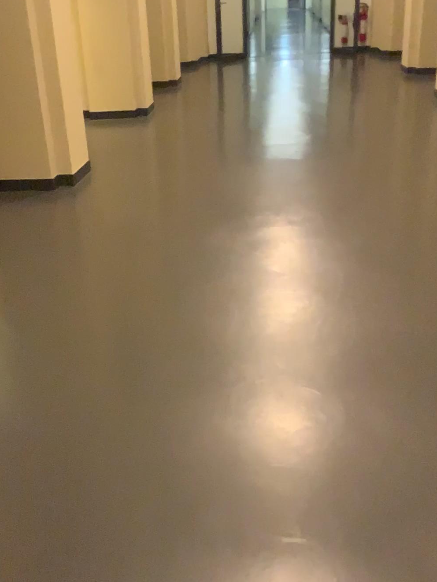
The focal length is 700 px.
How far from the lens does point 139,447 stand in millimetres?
2294

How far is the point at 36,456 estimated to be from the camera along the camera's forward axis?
2261mm

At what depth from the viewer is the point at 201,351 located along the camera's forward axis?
2913 mm

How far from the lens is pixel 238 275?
3650mm

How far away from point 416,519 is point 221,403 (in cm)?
83

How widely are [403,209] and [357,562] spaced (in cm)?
315

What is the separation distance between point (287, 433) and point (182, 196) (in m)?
2.94

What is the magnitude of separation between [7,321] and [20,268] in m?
0.71

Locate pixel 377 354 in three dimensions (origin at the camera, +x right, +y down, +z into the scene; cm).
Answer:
(63, 26, 282)

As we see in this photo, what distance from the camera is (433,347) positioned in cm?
285

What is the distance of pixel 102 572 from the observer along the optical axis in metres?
1.78

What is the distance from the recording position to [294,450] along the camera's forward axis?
225 cm

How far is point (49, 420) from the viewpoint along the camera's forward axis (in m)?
2.46

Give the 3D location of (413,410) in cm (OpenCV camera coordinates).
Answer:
(68, 42, 244)

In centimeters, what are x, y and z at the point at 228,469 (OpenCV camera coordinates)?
(3, 56, 217)

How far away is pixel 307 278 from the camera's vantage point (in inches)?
141

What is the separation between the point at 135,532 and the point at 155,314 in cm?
145
